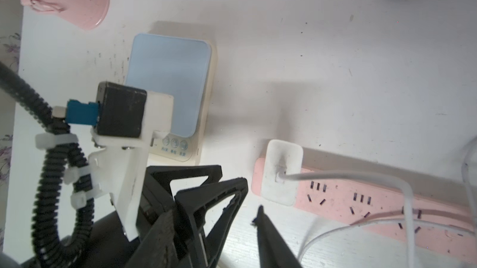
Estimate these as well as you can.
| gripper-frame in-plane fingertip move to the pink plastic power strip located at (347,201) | Right by 14.4 cm, down by 8.8 cm. |
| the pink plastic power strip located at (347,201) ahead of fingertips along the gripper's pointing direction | 9.1 cm. |
